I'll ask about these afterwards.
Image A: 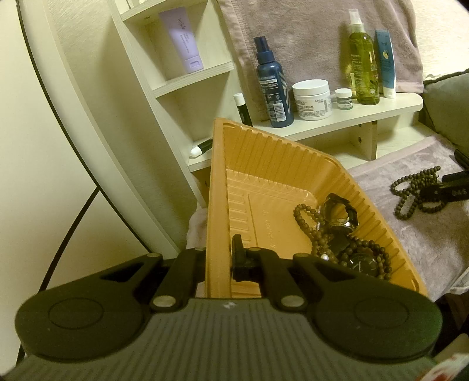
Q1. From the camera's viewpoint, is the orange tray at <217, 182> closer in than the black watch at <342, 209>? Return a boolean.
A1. True

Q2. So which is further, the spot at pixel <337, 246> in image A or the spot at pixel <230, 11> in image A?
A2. The spot at pixel <230, 11> in image A

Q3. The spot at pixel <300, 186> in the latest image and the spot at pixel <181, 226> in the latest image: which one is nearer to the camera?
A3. The spot at pixel <300, 186> in the latest image

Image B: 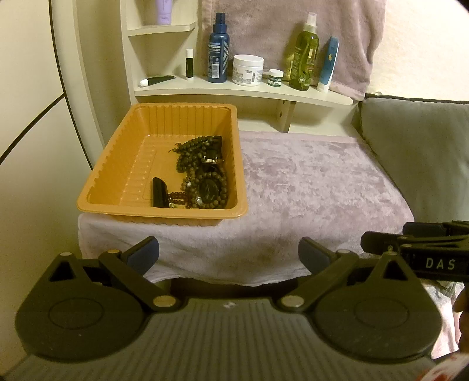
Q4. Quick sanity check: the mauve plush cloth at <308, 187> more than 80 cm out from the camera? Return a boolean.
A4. False

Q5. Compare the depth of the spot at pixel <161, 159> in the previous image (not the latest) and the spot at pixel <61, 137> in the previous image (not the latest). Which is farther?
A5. The spot at pixel <161, 159> in the previous image (not the latest)

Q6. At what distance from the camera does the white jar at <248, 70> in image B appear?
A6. 38.3 cm

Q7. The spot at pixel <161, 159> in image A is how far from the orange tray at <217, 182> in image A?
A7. 31.5 cm

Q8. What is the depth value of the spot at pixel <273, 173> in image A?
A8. 31.4 cm

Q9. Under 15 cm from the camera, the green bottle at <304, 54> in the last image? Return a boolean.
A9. False

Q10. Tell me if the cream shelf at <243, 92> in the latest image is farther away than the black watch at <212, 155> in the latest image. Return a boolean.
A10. True

